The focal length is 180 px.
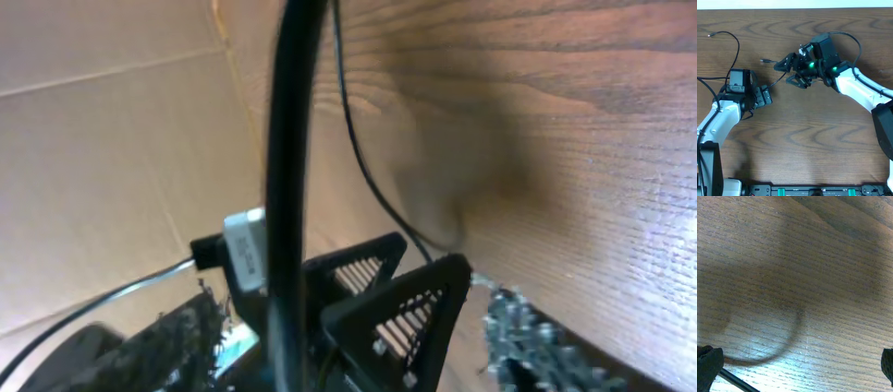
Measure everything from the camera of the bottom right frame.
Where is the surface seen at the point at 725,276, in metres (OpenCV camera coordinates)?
(-0.044, -0.011, 0.115)

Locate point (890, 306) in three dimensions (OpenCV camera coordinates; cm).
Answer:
(7.5, 1.0, 13.5)

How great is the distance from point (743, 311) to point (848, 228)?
9.3 cm

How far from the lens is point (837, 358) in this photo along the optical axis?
13.2cm

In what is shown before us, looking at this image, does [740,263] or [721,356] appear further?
[740,263]

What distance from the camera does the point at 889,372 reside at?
0.085 metres

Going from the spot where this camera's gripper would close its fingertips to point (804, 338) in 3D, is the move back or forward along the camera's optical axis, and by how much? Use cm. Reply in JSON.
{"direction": "forward", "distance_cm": 3.2}

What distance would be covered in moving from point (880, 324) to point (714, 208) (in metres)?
0.142

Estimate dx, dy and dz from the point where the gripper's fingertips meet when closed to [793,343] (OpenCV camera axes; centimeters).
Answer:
(-0.5, 0.1, 3.1)

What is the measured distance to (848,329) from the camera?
0.131 meters

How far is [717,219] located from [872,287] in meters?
0.115

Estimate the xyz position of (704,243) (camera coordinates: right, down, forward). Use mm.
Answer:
(-56, -31, 112)

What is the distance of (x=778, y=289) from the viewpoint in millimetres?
121

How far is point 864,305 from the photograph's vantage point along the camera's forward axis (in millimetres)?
131

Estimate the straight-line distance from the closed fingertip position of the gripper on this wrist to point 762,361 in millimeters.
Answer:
41

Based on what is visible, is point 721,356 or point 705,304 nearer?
point 721,356

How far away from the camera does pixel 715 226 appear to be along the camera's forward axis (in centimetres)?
11.2

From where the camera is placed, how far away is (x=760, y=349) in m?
0.123

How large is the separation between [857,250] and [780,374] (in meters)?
0.105

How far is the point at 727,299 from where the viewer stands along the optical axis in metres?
0.117

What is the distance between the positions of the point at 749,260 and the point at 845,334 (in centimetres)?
8.7

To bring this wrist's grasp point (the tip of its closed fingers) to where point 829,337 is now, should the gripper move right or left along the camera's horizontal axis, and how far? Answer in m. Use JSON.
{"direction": "right", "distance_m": 0.022}

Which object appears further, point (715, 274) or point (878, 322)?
point (878, 322)

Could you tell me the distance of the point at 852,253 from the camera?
0.126 m
